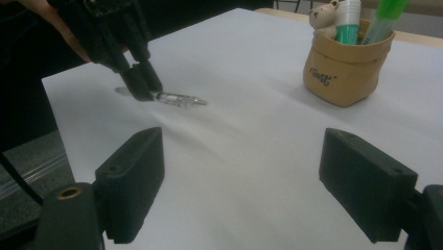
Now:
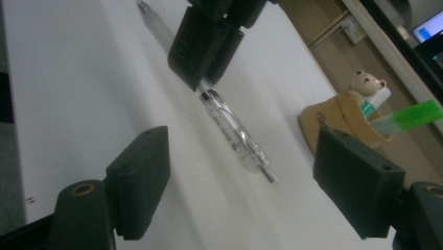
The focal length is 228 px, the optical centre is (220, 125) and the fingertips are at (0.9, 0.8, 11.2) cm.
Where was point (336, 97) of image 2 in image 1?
[312, 46]
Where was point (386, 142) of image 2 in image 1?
[392, 38]
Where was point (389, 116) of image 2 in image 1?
[374, 16]
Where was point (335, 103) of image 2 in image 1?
[314, 51]
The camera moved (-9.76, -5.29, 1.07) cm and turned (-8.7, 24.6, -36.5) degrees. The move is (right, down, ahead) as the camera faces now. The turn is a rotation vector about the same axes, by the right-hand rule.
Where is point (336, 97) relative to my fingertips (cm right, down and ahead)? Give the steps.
Same point in image 1: (312, 46)
Lens distortion: small
Without the rotation = (312, 46) rotated by (8.7, -24.6, 36.5) degrees = (254, 56)
Shift in x = 254 - 336 = -82 px
Pixels from centre = 254 - 220 = 34 px
Depth = (focal length × move right - pixels from centre × move ahead) / shift = (228 × (-9.76) - 34 × 1.07) / (-82) = (-2225.28 - 36.38) / (-82) = -2261.66 / (-82) = 27.6 cm
Right of the camera ≈ 14.2 cm
Down from the camera ≈ -3.5 cm
Offset = (right, down, depth) - fingertips = (14.2, -3.5, 27.6) - (0.9, 0.8, 11.2) = (13.3, -4.3, 16.4) cm
Between the fingers? no
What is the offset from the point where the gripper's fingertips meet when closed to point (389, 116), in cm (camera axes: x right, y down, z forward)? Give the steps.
Same point in image 1: (374, 16)
Lens distortion: small
Without the rotation = (374, 16) rotated by (8.7, -24.6, 36.5) degrees = (303, 71)
Shift in x = 303 - 389 = -86 px
Pixels from centre = 303 - 220 = 83 px
Depth = (focal length × move right - pixels from centre × move ahead) / shift = (228 × (-9.76) - 83 × 1.07) / (-86) = (-2225.28 - 88.81) / (-86) = -2314.09 / (-86) = 26.9 cm
Right of the camera ≈ 20.2 cm
Down from the camera ≈ -1.2 cm
Offset = (right, down, depth) - fingertips = (20.2, -1.2, 26.9) - (0.9, 0.8, 11.2) = (19.3, -2.0, 15.7) cm
Between the fingers? no
